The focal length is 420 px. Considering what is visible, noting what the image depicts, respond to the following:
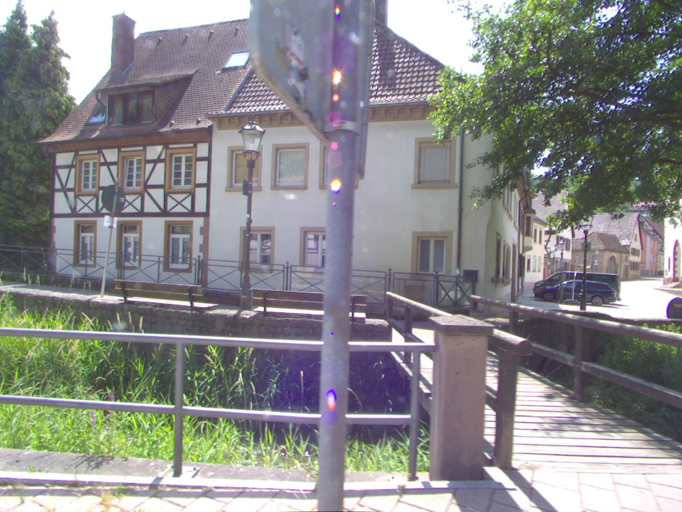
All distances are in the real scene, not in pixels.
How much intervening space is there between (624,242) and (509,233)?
65951 mm

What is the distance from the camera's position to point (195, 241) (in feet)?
51.8

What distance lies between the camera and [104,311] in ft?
26.8

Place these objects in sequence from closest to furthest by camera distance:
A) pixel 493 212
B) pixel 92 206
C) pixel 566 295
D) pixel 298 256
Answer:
pixel 493 212 < pixel 298 256 < pixel 92 206 < pixel 566 295

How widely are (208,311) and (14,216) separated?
692 inches

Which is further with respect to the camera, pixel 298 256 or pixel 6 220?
pixel 6 220

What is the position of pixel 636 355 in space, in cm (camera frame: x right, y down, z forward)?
(674, 218, 973)

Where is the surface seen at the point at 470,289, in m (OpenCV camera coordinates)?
(3.99, 1.00, 13.05)

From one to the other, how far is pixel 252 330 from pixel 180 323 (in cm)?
141

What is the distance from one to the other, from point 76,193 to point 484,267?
1668 centimetres

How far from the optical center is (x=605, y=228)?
2998 inches

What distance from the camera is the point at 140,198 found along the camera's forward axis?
1653cm

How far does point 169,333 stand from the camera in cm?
767

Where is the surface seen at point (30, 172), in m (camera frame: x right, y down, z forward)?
(-14.68, -3.78, 19.40)

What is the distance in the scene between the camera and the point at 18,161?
1950 cm

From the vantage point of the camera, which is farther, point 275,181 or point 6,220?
point 6,220

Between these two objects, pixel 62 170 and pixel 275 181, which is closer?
pixel 275 181

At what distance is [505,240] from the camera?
56.5 feet

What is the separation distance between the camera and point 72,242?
17644mm

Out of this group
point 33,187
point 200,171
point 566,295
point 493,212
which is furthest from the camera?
point 566,295

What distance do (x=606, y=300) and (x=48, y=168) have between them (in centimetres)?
3156

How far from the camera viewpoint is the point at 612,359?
9.87 meters

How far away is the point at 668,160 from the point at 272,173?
1267 centimetres
